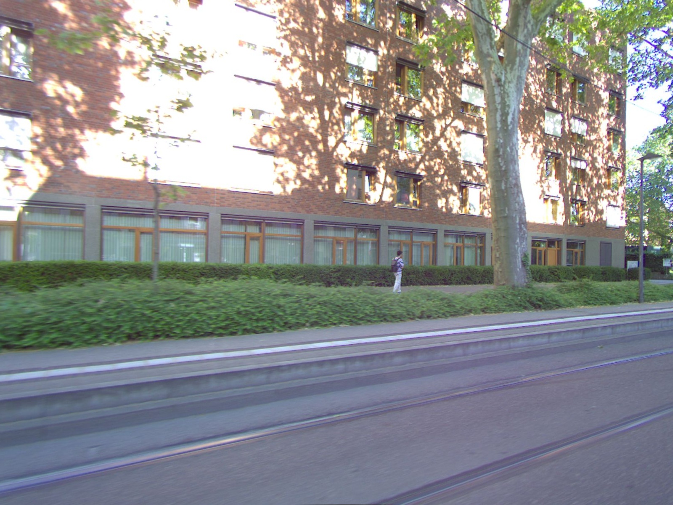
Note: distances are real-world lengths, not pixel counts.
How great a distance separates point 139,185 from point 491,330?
14878 millimetres

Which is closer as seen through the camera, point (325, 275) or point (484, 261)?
point (325, 275)

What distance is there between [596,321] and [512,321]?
165 cm

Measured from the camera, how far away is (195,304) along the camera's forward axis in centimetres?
673

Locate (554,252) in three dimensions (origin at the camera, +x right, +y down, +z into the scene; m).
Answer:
(16.21, 0.00, 30.33)

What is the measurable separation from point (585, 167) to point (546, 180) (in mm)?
5213

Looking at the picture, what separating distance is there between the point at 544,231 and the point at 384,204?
14.3 metres

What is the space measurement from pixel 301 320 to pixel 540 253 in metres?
27.0

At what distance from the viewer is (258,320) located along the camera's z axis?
7053 mm

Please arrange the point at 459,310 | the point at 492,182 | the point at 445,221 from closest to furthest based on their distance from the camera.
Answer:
the point at 459,310, the point at 492,182, the point at 445,221

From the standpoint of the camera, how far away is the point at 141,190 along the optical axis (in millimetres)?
16761

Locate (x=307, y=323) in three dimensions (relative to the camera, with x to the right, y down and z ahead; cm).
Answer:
(-52, 125, 753)

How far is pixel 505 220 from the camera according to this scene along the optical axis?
35.2ft

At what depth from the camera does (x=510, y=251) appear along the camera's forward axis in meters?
10.8

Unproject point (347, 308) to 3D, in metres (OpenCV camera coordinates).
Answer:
(0.22, 1.03, 7.96)

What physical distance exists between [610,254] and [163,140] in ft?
122

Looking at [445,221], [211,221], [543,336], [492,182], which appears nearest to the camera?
[543,336]

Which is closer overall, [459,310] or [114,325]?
[114,325]

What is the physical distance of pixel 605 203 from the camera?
110 ft

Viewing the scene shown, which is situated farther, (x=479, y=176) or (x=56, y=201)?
(x=479, y=176)

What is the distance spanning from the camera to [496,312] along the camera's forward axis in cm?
935

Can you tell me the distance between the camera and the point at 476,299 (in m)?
9.98

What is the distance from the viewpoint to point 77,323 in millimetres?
5916
